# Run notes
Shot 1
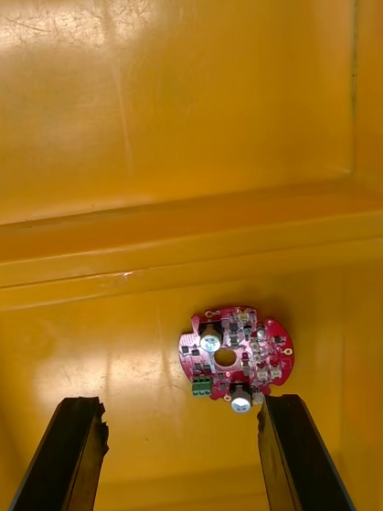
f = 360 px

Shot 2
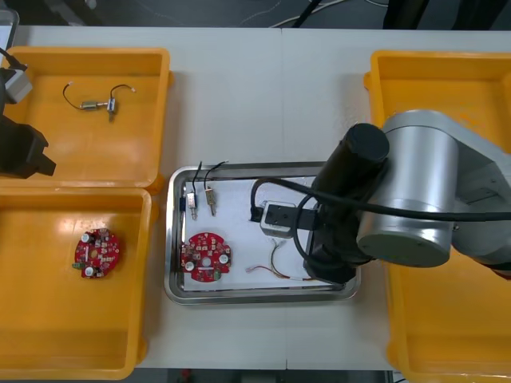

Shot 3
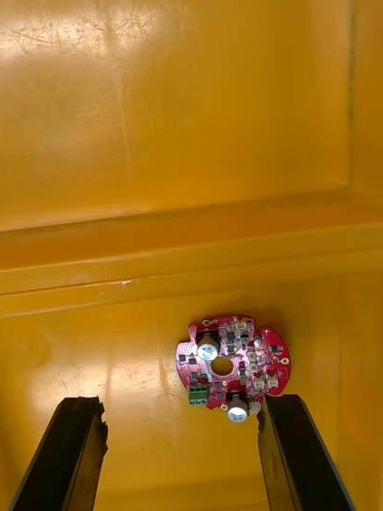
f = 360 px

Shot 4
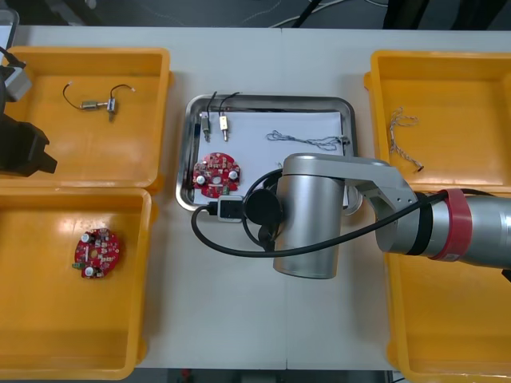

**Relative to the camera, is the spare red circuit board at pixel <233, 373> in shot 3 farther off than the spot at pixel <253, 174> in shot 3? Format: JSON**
{"estimate": true}

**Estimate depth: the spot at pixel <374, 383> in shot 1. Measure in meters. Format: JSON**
{"estimate_m": 0.265}

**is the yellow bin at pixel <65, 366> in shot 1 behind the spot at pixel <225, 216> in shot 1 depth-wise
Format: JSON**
{"estimate": true}

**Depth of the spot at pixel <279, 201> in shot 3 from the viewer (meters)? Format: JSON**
{"estimate_m": 0.251}

